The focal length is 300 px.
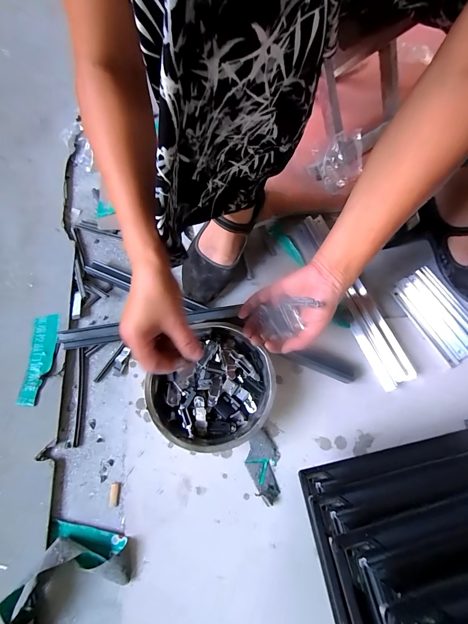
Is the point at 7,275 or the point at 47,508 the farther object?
the point at 7,275

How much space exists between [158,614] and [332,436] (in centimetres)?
32.5

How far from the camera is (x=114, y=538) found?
40.6 cm

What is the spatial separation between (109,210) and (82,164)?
0.14 metres

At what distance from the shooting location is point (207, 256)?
51.4 cm

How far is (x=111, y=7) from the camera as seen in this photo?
24.5 centimetres

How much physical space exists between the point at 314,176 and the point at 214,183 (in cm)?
33.2

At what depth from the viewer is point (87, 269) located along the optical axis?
0.52 metres

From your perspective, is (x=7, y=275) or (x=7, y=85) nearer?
(x=7, y=275)

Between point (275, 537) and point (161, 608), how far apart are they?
170mm

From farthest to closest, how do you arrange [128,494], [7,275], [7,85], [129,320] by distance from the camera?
1. [7,85]
2. [7,275]
3. [128,494]
4. [129,320]

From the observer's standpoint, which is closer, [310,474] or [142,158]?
[142,158]

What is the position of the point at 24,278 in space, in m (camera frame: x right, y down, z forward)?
(-0.373, -0.061, 0.532)

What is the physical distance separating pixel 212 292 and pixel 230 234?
0.10 metres

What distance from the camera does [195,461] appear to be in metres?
0.44

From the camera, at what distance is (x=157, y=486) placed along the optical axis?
0.43 m

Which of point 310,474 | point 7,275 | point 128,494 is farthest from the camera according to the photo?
point 7,275

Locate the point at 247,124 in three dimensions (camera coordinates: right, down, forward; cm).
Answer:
(1.3, -17.2, 27.2)

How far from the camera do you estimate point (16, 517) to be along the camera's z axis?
1.345 ft

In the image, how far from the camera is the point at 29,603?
378 millimetres

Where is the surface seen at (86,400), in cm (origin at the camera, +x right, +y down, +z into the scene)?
(-23.3, 13.9, 47.2)

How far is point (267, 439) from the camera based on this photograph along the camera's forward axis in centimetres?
44.7

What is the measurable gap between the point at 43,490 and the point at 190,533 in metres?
0.21
